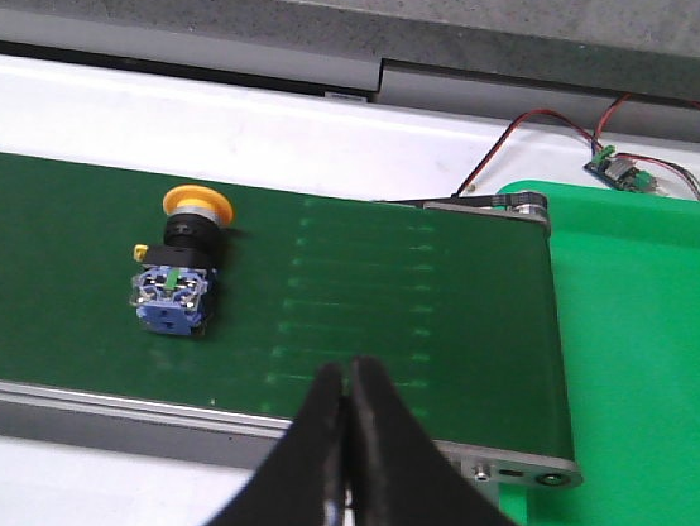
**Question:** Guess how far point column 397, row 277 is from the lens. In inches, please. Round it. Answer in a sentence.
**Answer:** Looking through the camera, point column 397, row 277 is about 14 in away.

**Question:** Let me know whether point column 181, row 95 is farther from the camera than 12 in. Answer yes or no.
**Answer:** Yes

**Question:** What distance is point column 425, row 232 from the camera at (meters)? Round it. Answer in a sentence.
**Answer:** The camera sees point column 425, row 232 at a depth of 0.37 m.

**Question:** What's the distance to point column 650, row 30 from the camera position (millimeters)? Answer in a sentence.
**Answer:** In camera coordinates, point column 650, row 30 has a depth of 485 mm.

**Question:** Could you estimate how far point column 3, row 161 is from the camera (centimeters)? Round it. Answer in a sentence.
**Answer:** Point column 3, row 161 sits 38 cm from the camera.

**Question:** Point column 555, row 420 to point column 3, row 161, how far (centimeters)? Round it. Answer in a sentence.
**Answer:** Measured in 3D, the distance from point column 555, row 420 to point column 3, row 161 is 35 cm.

